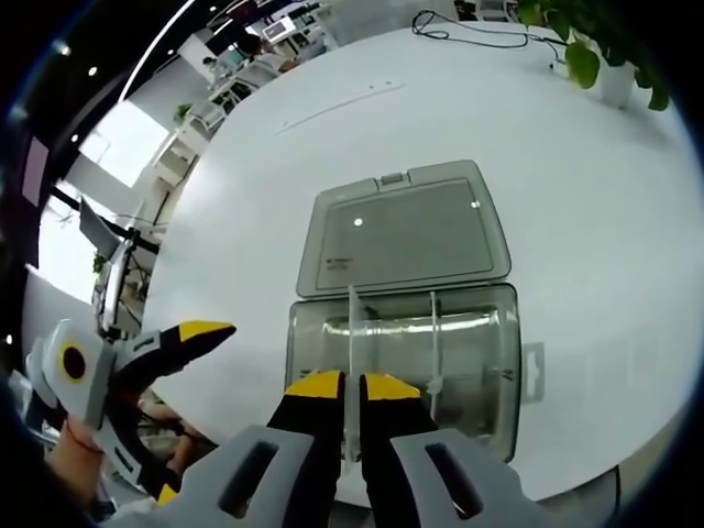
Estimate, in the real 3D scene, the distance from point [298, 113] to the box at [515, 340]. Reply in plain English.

Approximately 21.0 inches.

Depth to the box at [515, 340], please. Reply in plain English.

Looks like 4.2 inches.

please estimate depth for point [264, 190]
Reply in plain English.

About 13.3 inches.

